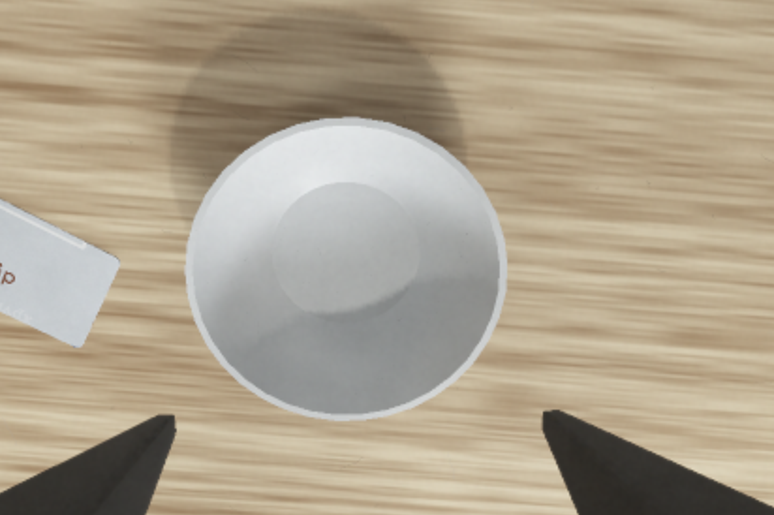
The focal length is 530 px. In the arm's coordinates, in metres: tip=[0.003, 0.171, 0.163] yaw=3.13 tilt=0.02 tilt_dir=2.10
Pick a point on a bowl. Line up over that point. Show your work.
Bowl: pixel (346, 269)
Spot straight below the gripper: (351, 263)
Offset right in the picture ≈ -0.002 m
Offset up in the picture ≈ -0.003 m
Picture right, in the arm's axes = (cos(yaw), sin(yaw)) = (cos(3.13), sin(3.13)) = (-1.000, 0.012)
Picture up, in the arm's axes = (-sin(yaw), cos(yaw)) = (-0.012, -1.000)
Move = offset right · picture right + offset up · picture up = -0.002 · (-1.000, 0.012) + (-0.003) · (-0.012, -1.000) = (0.002, 0.003) m
Target = tip + move = (0.003, 0.171) + (0.002, 0.003) = (0.005, 0.174) m
Distance to move = √(0.002² + 0.003²) = 0.004 m
Lined up before the move (within 0.02 m)? 0.004 < 0.02, so yes
